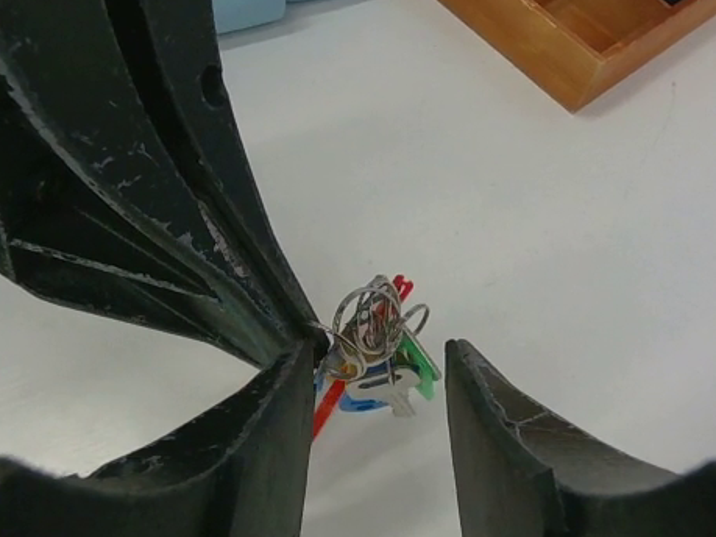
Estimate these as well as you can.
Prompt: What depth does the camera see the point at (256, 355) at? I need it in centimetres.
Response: 16.2 cm

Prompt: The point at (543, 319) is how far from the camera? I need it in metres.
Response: 0.345 m

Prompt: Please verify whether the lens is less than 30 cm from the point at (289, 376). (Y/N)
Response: Y

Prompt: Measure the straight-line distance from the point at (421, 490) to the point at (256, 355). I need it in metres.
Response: 0.168 m

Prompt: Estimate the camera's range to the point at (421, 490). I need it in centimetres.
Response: 29.4 cm

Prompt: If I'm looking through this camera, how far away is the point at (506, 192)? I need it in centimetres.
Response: 38.6 cm

